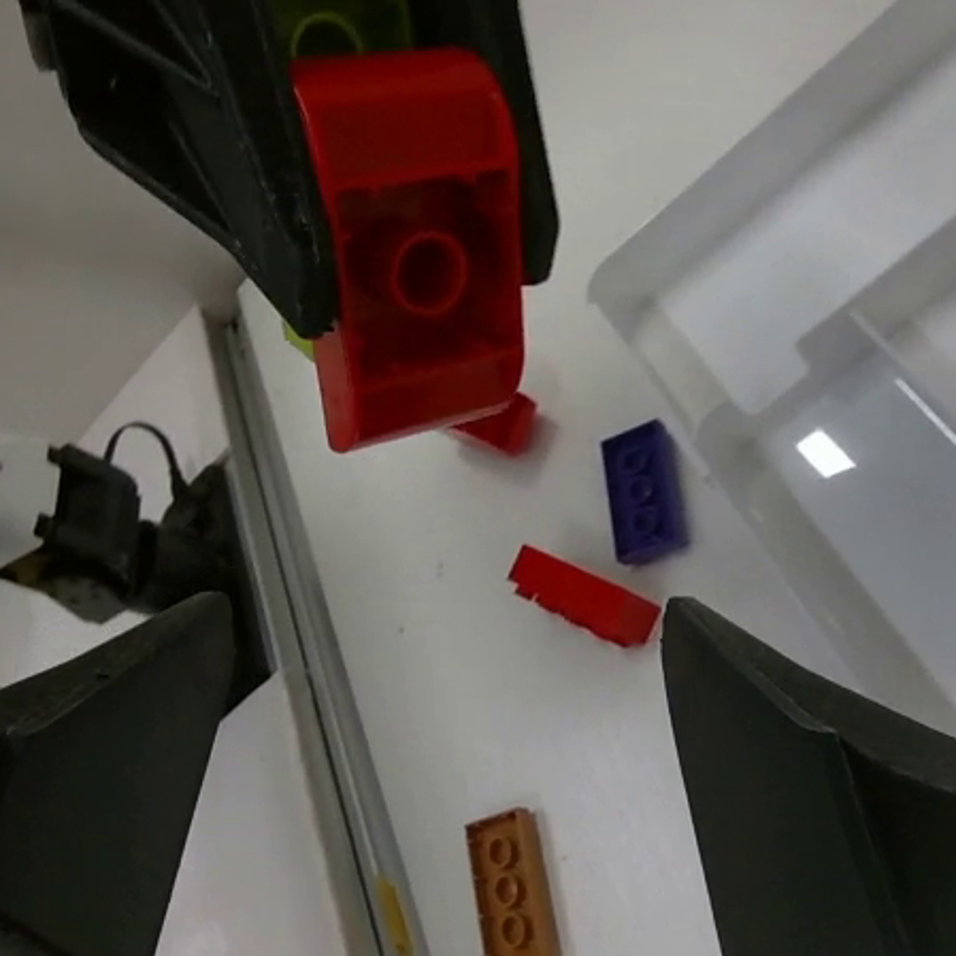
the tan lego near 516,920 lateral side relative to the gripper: right
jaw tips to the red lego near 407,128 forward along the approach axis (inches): 1.5
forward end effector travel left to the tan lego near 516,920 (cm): 1.3
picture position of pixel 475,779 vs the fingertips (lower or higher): lower
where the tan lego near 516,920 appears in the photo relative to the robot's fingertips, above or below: below
